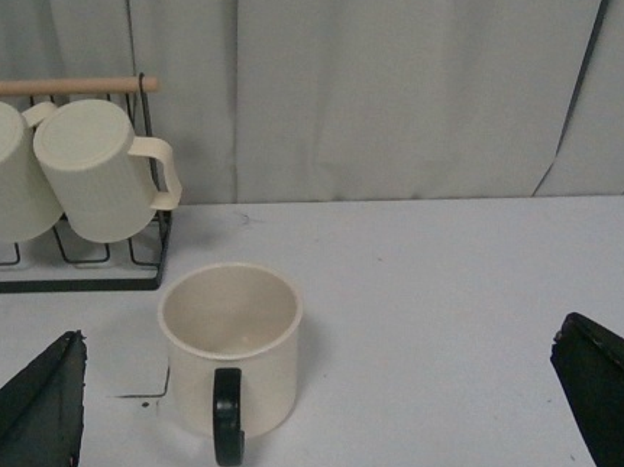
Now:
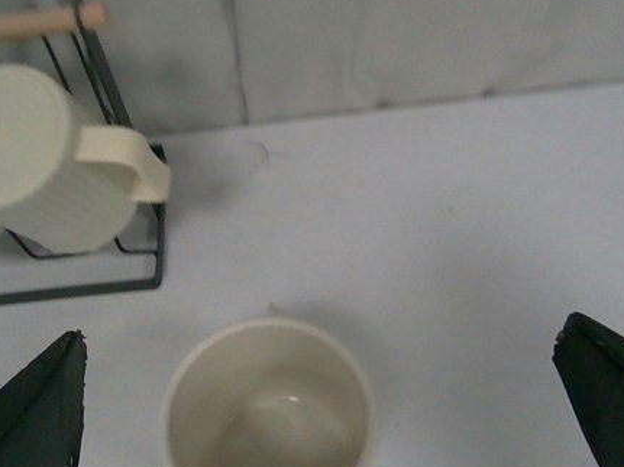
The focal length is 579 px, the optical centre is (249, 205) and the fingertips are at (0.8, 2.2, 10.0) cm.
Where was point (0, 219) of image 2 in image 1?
[70, 185]
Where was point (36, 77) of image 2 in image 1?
[112, 106]
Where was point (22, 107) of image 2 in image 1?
[101, 119]
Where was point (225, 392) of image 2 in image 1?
[200, 328]
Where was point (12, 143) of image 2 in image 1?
[90, 137]
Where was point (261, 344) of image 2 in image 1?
[232, 288]
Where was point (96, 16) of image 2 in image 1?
[151, 84]
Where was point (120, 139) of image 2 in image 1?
[157, 144]
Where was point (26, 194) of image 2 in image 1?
[93, 165]
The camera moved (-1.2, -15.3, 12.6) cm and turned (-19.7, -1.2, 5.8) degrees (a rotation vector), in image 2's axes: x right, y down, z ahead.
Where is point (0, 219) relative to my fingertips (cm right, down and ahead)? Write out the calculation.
Same point in image 1: (70, 185)
Lens distortion: small
With the camera's turn undone = (70, 185) rotated by (19.7, 1.2, -5.8) degrees = (60, -4)
Disparity in y = -4 - 219 = -223 px
Pixels from centre = -4 - 205 = -209 px
Depth = (focal length * move down - pixels from centre * move ahead) / disparity = (579 * (-15.3) - (-209) * 12.6) / (-223) = (-8858.7 - (-2633.4)) / (-223) = -6225.3 / (-223) = 27.9 cm
Right of the camera = (x - centre x) * depth / focal length = (0 - 249) * 27.9 / 579 = -12.0 cm
Down from the camera = (y - centre y) * depth / focal length = (219 - 205) * 27.9 / 579 = 0.7 cm
Offset = (right, down, depth) - fingertips = (-12.0, 0.7, 27.9) - (0.8, 2.2, 10.0) = (-12.8, -1.5, 17.9) cm
Between the fingers? no
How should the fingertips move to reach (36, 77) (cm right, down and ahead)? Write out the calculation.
Same point in image 1: (112, 106)
Lens distortion: small
With the camera's turn undone = (112, 106) rotated by (19.7, 1.2, -5.8) degrees = (87, -103)
Disparity in y = -103 - 77 = -180 px
Pixels from centre = -103 - 205 = -308 px
Depth = (focal length * move down - pixels from centre * move ahead) / disparity = (579 * (-15.3) - (-308) * 12.6) / (-180) = (-8858.7 - (-3880.8)) / (-180) = -4977.9 / (-180) = 27.7 cm
Right of the camera = (x - centre x) * depth / focal length = (36 - 249) * 27.7 / 579 = -10.2 cm
Down from the camera = (y - centre y) * depth / focal length = (77 - 205) * 27.7 / 579 = -6.1 cm
Offset = (right, down, depth) - fingertips = (-10.2, -6.1, 27.7) - (0.8, 2.2, 10.0) = (-11.0, -8.3, 17.7) cm
Between the fingers? no
